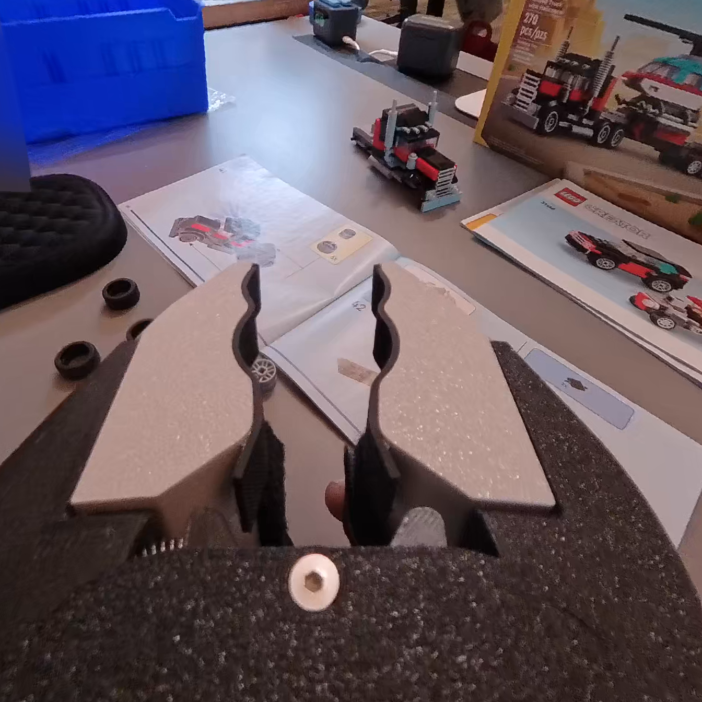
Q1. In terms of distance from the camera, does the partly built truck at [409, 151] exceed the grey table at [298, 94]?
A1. Nope.

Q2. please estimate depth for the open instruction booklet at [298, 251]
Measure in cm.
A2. 29.6 cm.

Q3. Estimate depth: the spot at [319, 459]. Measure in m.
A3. 0.207 m.

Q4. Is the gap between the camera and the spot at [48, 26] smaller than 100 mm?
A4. Nope.

